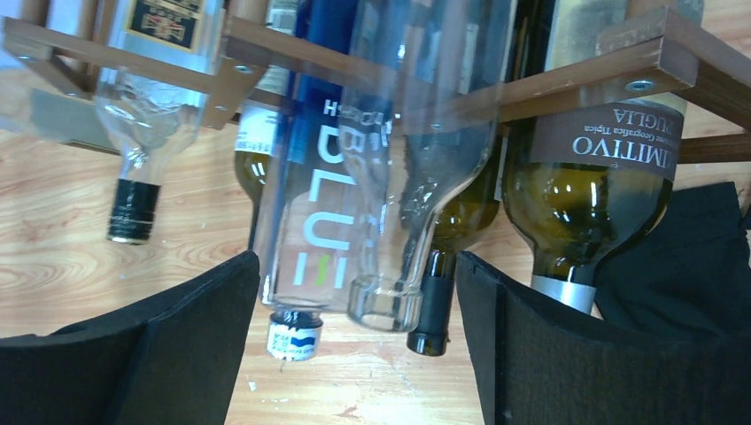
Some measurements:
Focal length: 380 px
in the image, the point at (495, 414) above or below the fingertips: below
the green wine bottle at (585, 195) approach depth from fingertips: 2.9 centimetres
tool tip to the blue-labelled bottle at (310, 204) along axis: 6.1 centimetres
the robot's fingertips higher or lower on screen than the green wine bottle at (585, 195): lower
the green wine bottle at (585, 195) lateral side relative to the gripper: right
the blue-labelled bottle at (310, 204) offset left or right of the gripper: left: 2.9 centimetres
